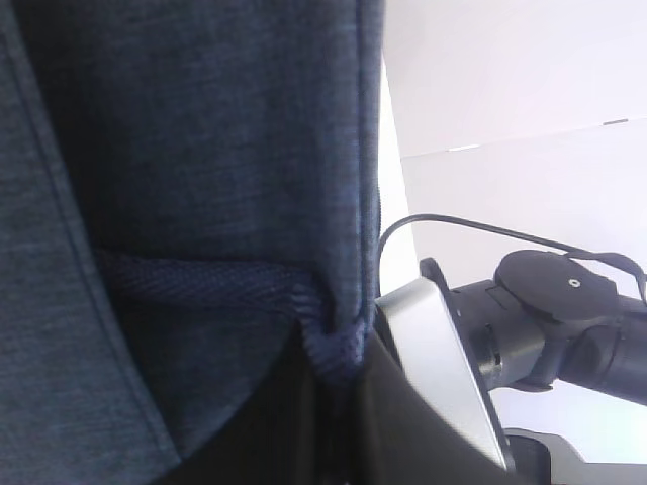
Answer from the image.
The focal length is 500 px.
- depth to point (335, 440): 9.3 cm.
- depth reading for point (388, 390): 8.6 cm.
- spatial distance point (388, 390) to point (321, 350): 1.7 cm.
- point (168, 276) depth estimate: 10.5 cm.
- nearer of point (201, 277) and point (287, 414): Point (287, 414).
